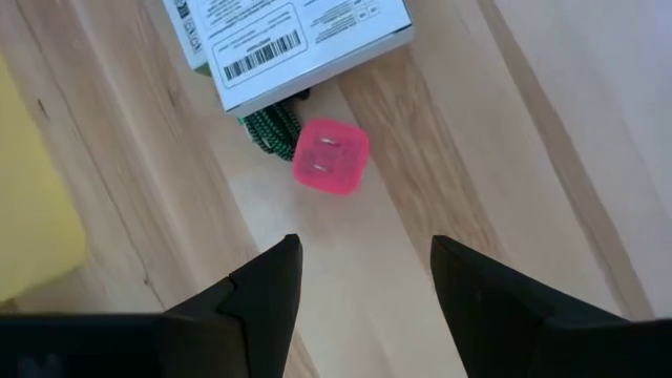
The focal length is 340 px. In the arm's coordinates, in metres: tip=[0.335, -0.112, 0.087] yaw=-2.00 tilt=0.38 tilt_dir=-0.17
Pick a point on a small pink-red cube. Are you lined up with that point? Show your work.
Small pink-red cube: at (330, 158)
Going straight down, the gripper lands at: (372, 227)
Error right in the picture: about -0.019 m
Error up in the picture: about 0.036 m
Picture right, in the arm's axes = (cos(yaw), sin(yaw)) = (cos(-2.00), sin(-2.00)) = (-0.416, -0.909)
Picture up, in the arm's axes = (-sin(yaw), cos(yaw)) = (0.909, -0.416)
Move = error right * picture right + error up * picture up = -0.019 * (-0.416, -0.909) + 0.036 * (0.909, -0.416) = (0.041, 0.002) m
Target = tip + move = (0.335, -0.112) + (0.041, 0.002) = (0.376, -0.110) m
Length of the move = sqrt(0.041^2 + 0.002^2) = 0.041 m
Lined up (within 0.02 m)? 0.041 >= 0.02, so no
